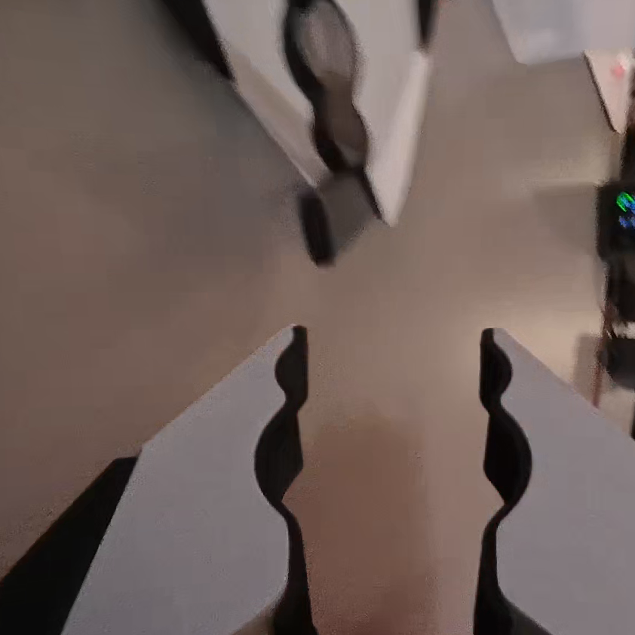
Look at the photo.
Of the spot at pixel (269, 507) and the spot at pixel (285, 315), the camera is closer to the spot at pixel (269, 507).
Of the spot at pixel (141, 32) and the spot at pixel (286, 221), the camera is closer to the spot at pixel (141, 32).
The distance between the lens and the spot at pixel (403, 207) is 31.8 centimeters.
